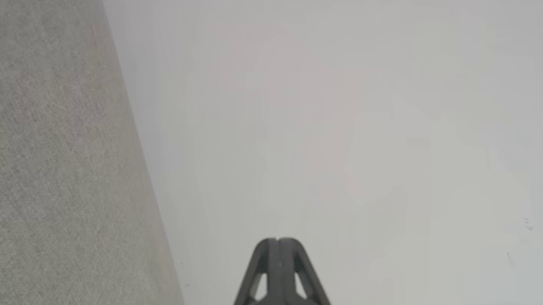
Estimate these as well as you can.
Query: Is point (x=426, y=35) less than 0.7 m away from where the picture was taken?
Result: yes
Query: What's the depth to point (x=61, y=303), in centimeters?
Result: 23.7
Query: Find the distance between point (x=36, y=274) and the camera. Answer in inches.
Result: 8.5
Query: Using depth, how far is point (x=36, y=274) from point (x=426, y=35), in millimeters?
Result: 480
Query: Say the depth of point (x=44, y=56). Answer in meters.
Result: 0.248
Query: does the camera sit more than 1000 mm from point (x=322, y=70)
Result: no
